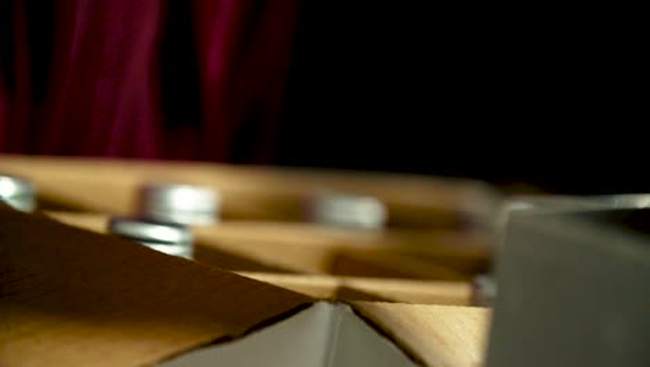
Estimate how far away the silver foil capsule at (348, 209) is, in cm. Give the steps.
Edges: (309, 207), (387, 214)
Actual size ≈ 2.4 cm
Size in the image = √((387 - 309)² + (214 - 207)²) = 78 px
Focal length ≈ 2110 px
Distance = focal length · actual size / size in the image = 2110 · 2.4 / 78 = 64.9 cm
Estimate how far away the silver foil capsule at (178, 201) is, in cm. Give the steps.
Edges: (138, 199), (220, 206)
Actual size ≈ 2.4 cm
Size in the image = √((220 - 138)² + (206 - 199)²) = 82 px
Distance = focal length · actual size / size in the image = 2110 · 2.4 / 82 = 61.8 cm
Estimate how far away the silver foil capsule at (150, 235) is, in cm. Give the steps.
Edges: (108, 224), (192, 244)
Actual size ≈ 2.2 cm
Size in the image = √((192 - 108)² + (244 - 224)²) = 86 px
Distance = focal length · actual size / size in the image = 2110 · 2.2 / 86 = 54.0 cm
